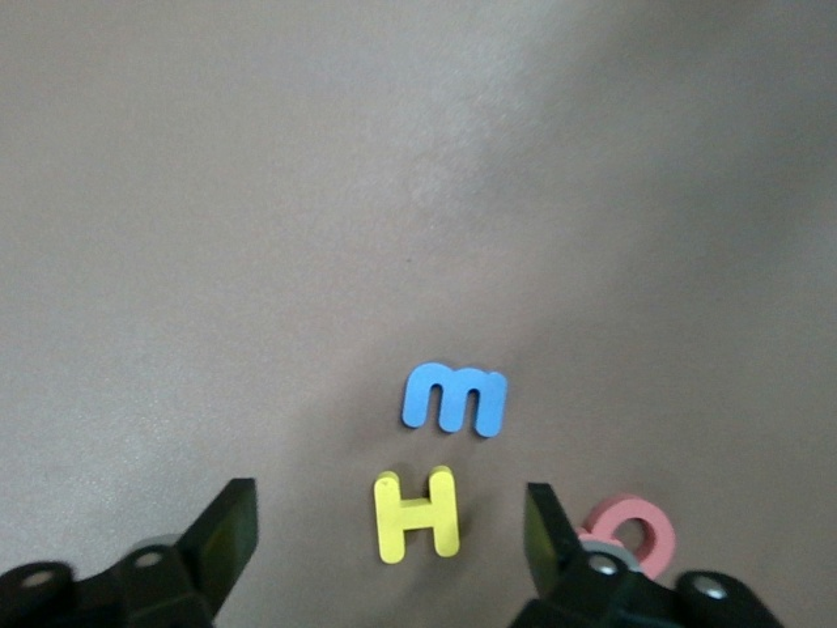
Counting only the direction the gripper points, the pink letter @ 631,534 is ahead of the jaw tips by 32 millimetres.
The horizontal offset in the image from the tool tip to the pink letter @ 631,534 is 92 millimetres to the right.
